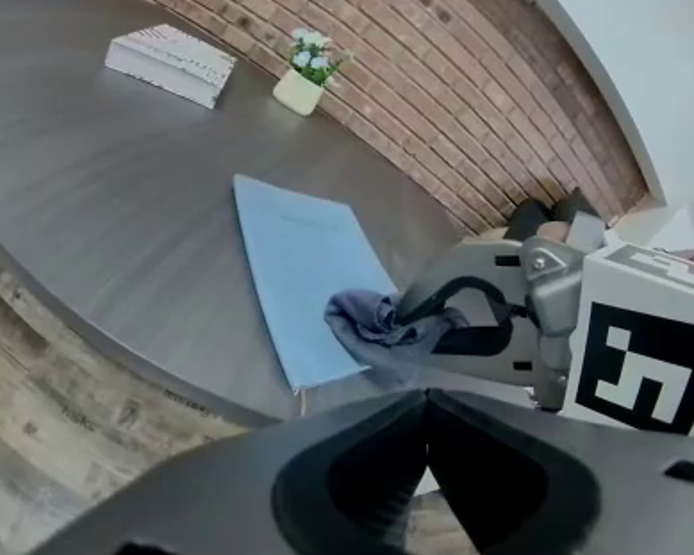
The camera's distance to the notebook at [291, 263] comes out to 235 millimetres.
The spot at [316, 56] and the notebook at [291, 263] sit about 538 millimetres from each other.
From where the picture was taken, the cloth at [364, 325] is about 189 millimetres away.
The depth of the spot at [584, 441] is 45 millimetres.
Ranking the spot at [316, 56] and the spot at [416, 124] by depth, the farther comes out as the spot at [416, 124].
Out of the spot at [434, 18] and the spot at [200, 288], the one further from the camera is the spot at [434, 18].
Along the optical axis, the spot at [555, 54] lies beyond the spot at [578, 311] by 418 millimetres.
